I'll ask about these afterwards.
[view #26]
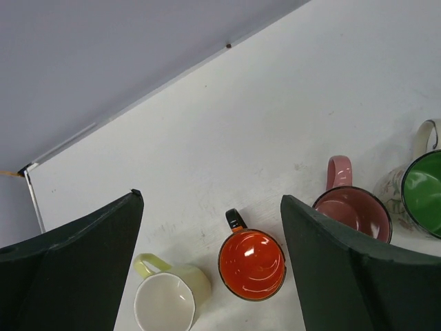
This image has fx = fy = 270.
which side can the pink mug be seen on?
right

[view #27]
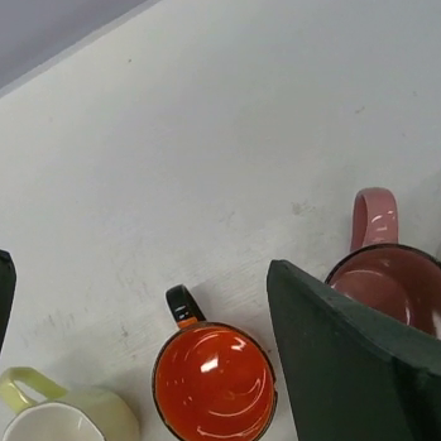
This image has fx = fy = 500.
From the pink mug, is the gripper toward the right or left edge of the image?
left

